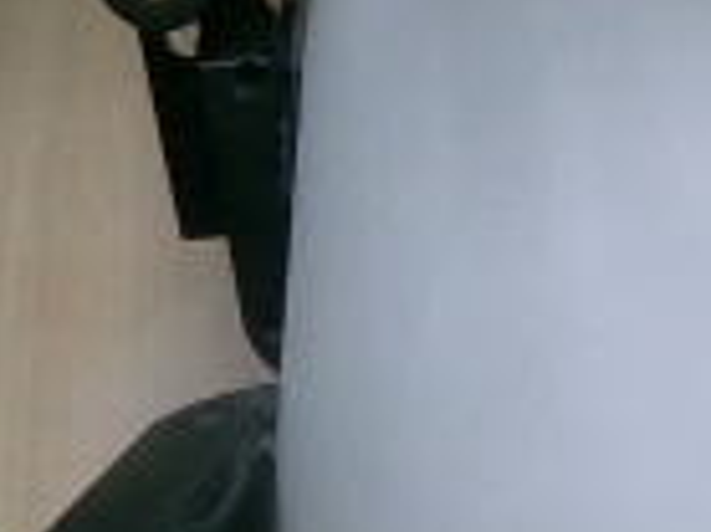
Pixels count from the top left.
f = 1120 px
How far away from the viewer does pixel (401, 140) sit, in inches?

Pixel (401, 140) sits about 3.2 inches away.

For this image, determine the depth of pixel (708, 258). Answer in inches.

About 2.6 inches from the camera.

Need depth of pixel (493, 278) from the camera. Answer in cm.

7.0 centimeters.

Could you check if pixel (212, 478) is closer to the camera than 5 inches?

Yes

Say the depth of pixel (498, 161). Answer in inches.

Estimated at 2.9 inches.

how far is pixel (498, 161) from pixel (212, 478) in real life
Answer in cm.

I get 2.9 centimeters.

